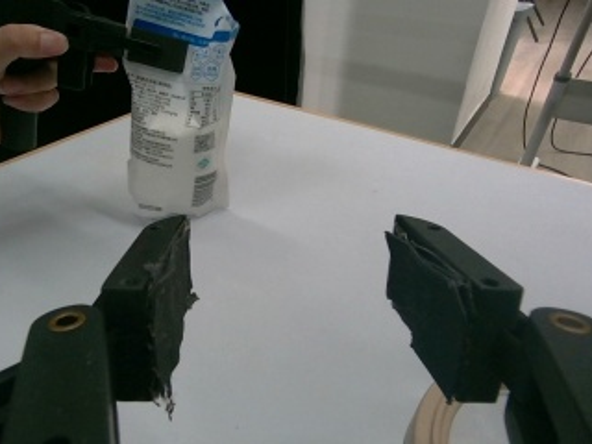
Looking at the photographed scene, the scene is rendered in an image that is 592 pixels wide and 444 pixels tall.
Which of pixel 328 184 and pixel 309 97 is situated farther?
pixel 309 97

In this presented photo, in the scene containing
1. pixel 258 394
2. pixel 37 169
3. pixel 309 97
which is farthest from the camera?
pixel 309 97

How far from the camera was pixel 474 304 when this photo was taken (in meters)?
0.07

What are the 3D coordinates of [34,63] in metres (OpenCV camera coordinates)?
(-0.185, -0.112, 0.265)

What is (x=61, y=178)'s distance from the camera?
1.275ft

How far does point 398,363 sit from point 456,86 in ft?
5.27

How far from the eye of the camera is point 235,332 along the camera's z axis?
25.6 cm

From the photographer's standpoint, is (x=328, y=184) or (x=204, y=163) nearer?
(x=204, y=163)

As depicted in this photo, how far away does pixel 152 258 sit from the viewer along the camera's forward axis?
7.8 centimetres

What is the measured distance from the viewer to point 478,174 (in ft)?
1.40

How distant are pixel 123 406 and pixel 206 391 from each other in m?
0.05

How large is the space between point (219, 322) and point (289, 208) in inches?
5.46

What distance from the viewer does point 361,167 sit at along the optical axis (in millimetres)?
429

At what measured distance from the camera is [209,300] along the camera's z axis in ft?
0.90

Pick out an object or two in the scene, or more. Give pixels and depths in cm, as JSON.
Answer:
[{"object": "bag", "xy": [174, 119], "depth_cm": 29.3}]

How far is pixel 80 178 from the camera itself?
39.0cm

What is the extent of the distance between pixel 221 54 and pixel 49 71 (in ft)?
0.41

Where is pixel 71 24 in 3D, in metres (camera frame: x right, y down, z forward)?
(-0.157, -0.138, 0.266)
